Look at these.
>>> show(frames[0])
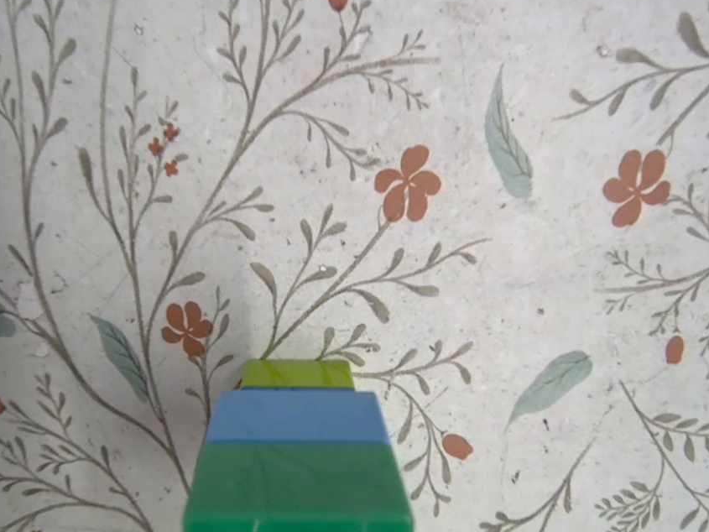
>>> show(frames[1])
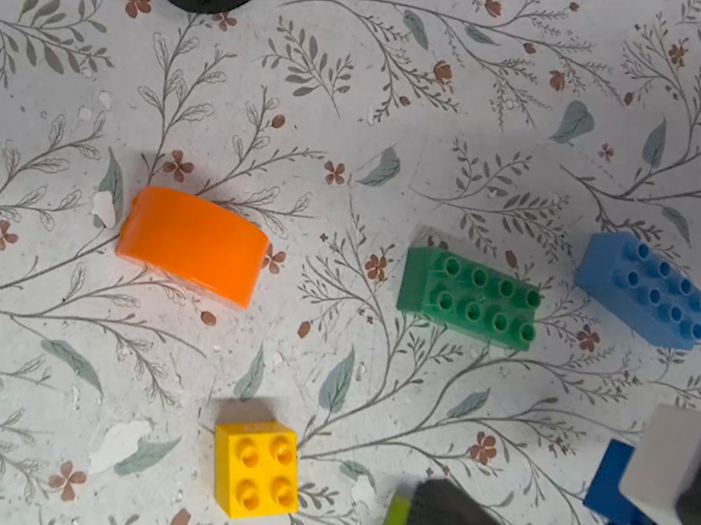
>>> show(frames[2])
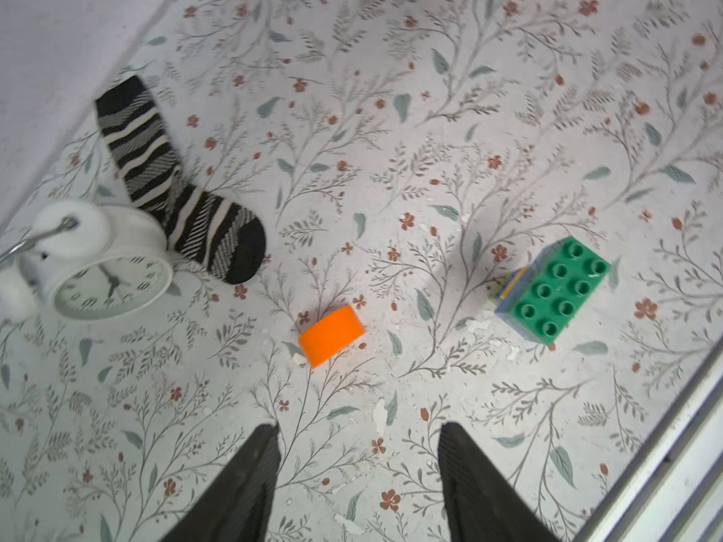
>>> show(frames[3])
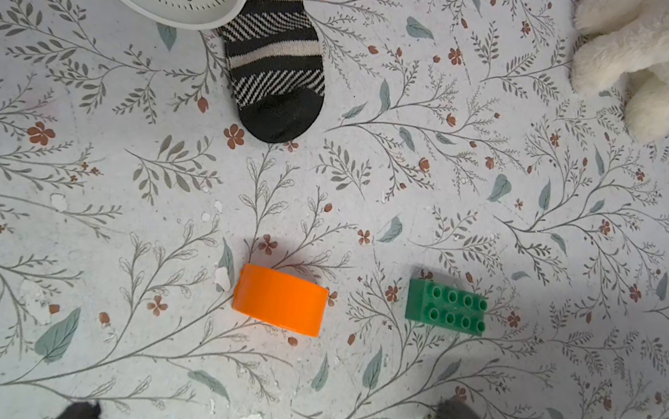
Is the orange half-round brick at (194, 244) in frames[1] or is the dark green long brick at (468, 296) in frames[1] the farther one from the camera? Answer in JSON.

{"value": "dark green long brick"}

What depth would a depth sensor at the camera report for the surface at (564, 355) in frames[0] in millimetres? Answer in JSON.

{"value_mm": 171}

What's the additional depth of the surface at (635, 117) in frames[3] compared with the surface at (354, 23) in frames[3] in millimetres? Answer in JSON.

{"value_mm": 153}

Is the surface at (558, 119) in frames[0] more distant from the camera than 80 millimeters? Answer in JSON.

{"value": true}

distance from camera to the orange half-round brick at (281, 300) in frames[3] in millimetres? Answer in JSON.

{"value_mm": 259}

